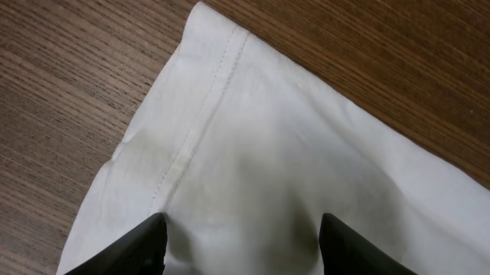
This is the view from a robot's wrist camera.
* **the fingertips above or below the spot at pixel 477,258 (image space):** above
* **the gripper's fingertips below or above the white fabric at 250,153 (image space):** below
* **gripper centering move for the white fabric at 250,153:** 0.3 centimeters right and 1.7 centimeters up
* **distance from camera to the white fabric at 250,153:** 11.2 centimeters
